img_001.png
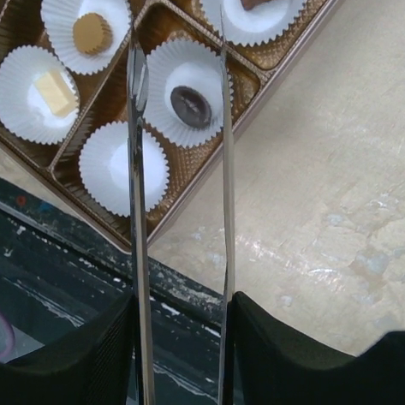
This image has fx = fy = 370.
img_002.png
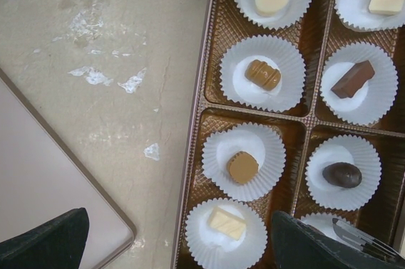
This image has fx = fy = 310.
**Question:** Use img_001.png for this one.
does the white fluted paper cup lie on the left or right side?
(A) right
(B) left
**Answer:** (B)

